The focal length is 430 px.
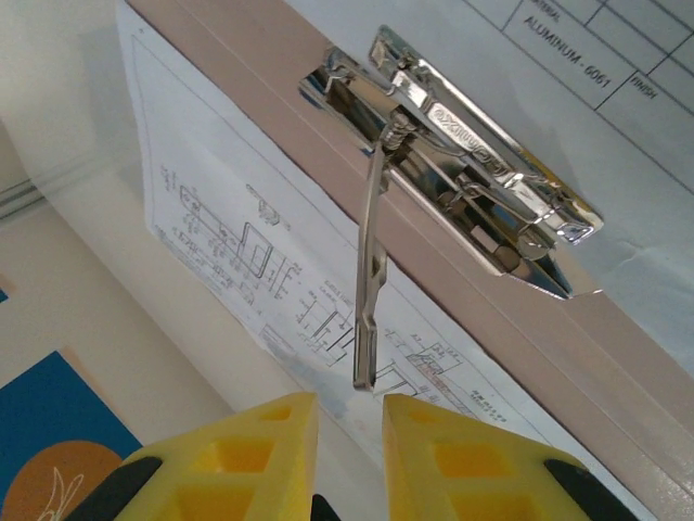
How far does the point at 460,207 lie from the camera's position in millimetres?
128

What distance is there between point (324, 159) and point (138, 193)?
0.245 m

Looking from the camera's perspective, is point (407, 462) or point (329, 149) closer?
point (407, 462)

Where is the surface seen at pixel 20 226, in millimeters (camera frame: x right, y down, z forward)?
(-534, -56, 693)

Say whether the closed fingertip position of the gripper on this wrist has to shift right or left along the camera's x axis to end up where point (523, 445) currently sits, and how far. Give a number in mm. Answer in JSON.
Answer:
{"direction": "right", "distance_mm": 27}

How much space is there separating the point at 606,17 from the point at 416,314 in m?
0.120

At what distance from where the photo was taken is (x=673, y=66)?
0.248 ft

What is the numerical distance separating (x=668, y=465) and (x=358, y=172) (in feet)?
0.448

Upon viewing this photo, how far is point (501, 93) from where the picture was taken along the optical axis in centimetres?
9.9

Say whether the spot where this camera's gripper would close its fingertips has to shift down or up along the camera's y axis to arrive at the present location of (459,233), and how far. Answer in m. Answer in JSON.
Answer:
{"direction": "up", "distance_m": 0.042}

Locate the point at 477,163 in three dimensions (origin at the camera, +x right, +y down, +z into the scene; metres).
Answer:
(0.036, -0.026, 0.114)

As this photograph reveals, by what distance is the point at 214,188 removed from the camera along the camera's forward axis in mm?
239

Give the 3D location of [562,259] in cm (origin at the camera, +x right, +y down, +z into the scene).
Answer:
(5.9, 0.0, 11.5)

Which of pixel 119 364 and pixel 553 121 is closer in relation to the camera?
pixel 553 121

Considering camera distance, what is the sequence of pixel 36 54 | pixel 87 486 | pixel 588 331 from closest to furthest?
pixel 588 331 < pixel 36 54 < pixel 87 486

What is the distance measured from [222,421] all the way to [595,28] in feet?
0.329

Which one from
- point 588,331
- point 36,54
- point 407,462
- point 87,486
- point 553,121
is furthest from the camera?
point 87,486

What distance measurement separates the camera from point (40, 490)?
60.4cm

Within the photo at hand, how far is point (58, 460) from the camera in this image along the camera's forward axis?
2.038 feet

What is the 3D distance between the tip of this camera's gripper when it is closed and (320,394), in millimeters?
247

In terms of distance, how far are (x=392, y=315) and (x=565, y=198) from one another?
3.95 inches

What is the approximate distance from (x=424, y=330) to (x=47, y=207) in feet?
2.529

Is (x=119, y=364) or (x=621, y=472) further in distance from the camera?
(x=119, y=364)

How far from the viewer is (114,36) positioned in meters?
0.212

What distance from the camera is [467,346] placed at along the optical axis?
16.6 cm

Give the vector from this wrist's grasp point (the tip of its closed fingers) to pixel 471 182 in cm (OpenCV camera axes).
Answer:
(3.4, -5.5, 2.6)

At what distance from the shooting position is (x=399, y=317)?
186 mm
